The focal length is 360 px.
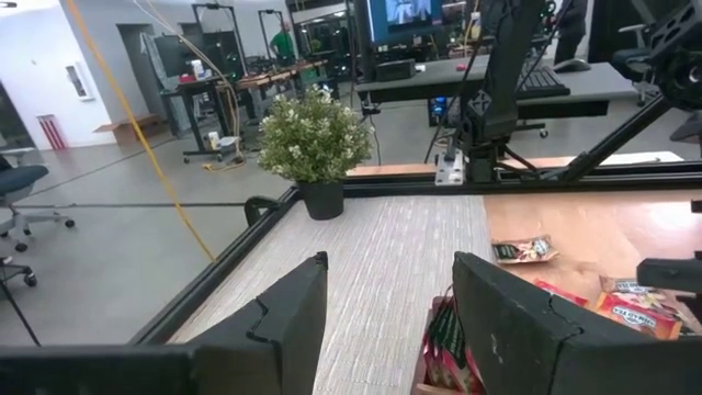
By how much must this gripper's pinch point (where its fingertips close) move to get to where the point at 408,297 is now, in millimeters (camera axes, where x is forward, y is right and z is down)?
(304, 54, 94)

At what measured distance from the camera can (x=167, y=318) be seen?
1.378 ft

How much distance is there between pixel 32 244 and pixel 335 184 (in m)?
3.50

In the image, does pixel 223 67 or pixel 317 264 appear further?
pixel 223 67

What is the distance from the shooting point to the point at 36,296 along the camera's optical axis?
2144mm

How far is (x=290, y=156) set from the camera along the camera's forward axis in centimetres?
53.4

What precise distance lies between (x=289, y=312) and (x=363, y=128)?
0.53 m

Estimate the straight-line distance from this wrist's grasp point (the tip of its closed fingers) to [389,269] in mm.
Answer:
370

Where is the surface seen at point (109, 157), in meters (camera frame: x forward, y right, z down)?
(5.210, -3.621, -0.640)

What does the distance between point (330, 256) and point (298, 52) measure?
16.966ft

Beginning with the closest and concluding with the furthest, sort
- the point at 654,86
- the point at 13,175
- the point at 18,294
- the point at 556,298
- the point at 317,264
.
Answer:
the point at 556,298 → the point at 317,264 → the point at 654,86 → the point at 18,294 → the point at 13,175

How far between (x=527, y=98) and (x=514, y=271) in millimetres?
695

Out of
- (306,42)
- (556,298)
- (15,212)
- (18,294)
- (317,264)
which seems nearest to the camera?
(556,298)

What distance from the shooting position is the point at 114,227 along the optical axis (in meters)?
2.95

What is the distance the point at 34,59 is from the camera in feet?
16.66

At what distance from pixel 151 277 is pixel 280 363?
8.067ft

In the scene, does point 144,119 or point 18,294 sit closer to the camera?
point 18,294

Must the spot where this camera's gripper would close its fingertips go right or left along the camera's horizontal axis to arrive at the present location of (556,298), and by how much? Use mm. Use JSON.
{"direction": "right", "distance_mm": 32}

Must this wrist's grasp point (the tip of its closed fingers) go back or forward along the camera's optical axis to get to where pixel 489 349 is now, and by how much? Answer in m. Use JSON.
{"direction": "back", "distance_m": 0.028}

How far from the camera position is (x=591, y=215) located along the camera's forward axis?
1.688ft

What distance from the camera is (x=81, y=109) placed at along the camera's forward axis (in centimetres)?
537.9

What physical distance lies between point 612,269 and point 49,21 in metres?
6.84

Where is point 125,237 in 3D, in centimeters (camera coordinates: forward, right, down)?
(273.1, -176.9, 28.5)

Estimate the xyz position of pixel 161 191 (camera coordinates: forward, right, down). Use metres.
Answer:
(3.633, -1.974, -0.095)

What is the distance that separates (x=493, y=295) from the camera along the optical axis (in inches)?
3.12

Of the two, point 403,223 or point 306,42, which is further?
point 306,42

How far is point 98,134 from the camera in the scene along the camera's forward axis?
18.190ft
